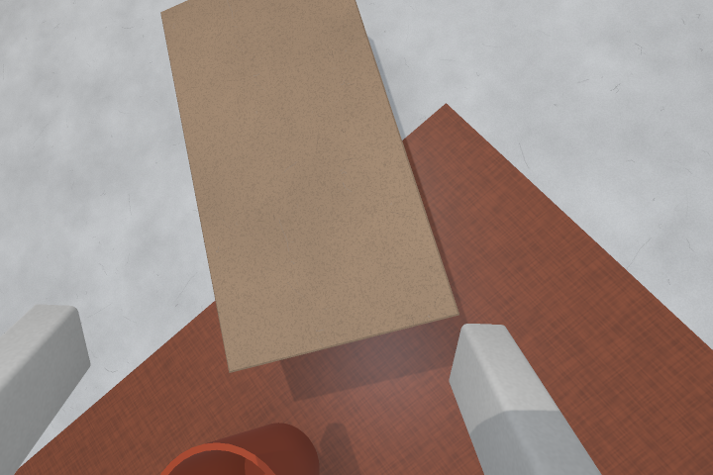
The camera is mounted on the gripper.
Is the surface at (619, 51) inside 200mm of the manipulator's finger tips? No.
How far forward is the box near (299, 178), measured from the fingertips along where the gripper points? 120mm.
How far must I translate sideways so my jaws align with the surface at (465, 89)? Right: 108mm.
